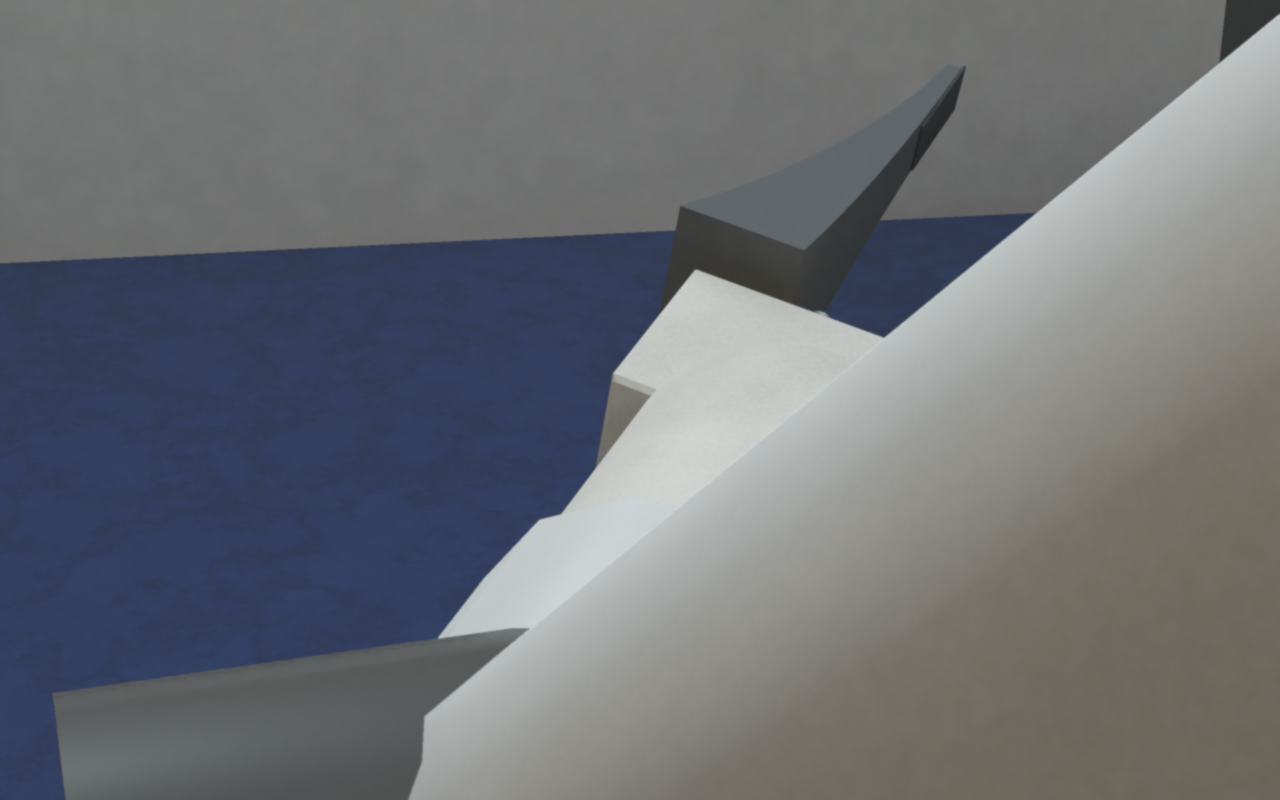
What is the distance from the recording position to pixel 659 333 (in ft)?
1.477

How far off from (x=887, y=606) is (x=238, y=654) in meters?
2.049

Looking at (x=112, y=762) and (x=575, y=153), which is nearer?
(x=112, y=762)

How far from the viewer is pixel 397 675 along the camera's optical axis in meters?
0.316

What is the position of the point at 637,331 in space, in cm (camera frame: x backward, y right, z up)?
(-292.7, -0.3, 8.5)

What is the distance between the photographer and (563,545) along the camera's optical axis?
36.6 cm

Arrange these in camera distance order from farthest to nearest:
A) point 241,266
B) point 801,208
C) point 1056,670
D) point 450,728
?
1. point 241,266
2. point 801,208
3. point 450,728
4. point 1056,670

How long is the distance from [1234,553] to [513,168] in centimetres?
299.8

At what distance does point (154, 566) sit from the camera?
238.0cm

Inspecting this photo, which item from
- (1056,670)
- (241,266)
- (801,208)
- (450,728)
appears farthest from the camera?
(241,266)

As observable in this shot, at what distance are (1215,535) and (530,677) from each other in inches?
4.05

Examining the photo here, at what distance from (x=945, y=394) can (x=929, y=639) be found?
2.4cm

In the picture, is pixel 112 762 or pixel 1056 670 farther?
pixel 112 762

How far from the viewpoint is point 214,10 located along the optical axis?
3.026 metres

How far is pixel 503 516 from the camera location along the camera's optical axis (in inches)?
97.66

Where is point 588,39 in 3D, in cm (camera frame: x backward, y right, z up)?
(-311.5, -6.8, 47.5)

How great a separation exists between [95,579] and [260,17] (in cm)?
95.9

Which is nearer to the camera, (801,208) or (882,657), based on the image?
(882,657)

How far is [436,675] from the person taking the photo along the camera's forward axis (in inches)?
12.45

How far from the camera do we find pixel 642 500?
14.54 inches

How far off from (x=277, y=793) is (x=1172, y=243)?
13.9cm

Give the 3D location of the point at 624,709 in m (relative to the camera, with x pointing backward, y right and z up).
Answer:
(-0.260, -0.002, -0.034)

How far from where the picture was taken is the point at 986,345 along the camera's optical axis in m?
0.227
